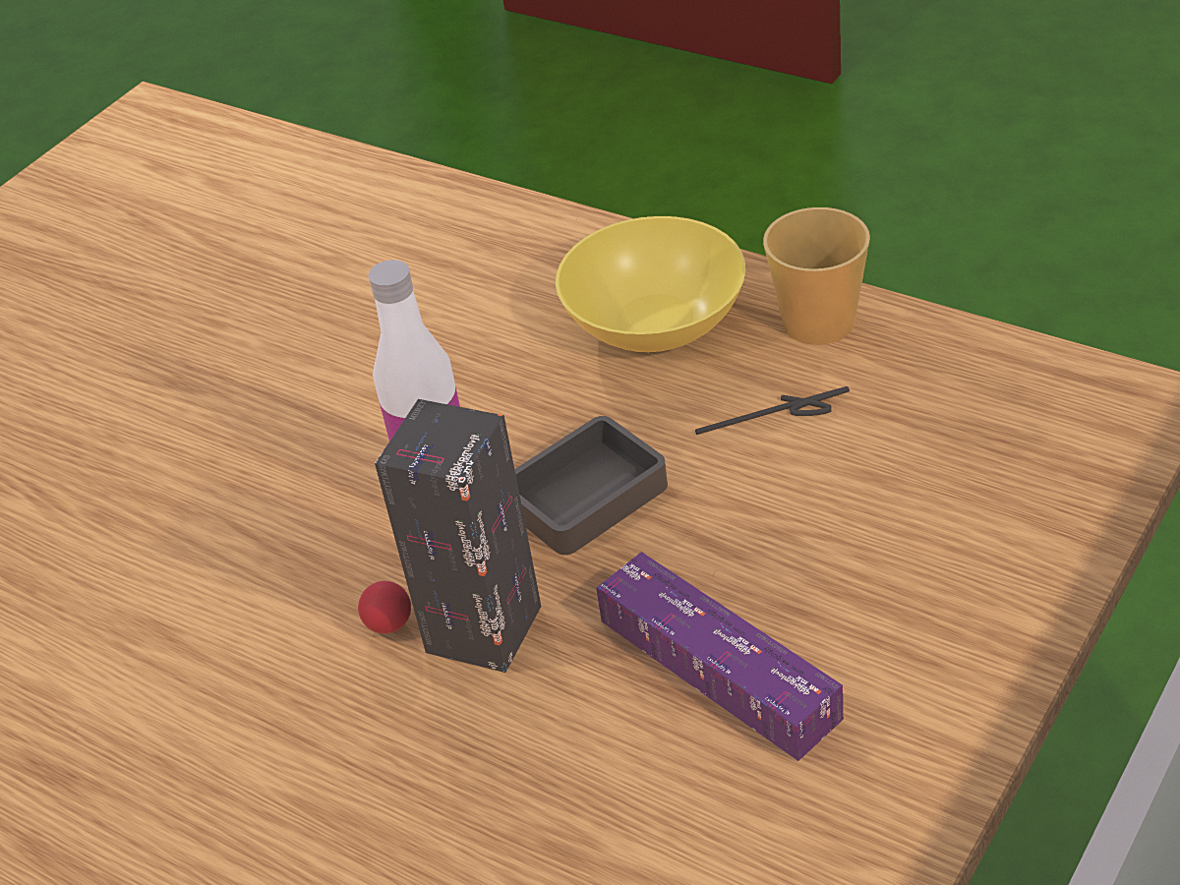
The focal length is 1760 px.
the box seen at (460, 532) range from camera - 1.2 metres
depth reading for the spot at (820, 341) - 1.5 metres
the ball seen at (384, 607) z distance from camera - 1.3 metres
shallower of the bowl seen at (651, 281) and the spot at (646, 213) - the bowl seen at (651, 281)
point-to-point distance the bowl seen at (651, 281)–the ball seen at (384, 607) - 0.4 metres
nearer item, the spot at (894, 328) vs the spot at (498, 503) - the spot at (498, 503)
